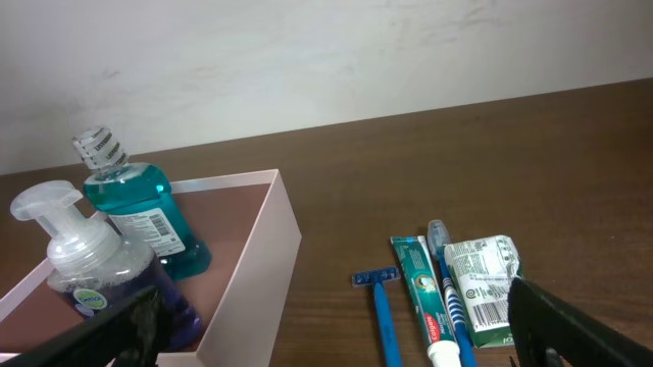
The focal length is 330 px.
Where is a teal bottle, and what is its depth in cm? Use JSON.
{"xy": [128, 190], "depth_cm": 29.2}
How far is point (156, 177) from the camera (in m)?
0.302
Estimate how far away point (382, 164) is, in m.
0.474
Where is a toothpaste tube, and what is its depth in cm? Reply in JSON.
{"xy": [443, 351], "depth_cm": 21.9}
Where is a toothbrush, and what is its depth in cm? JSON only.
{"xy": [439, 234], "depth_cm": 30.5}
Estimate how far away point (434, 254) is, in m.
0.303
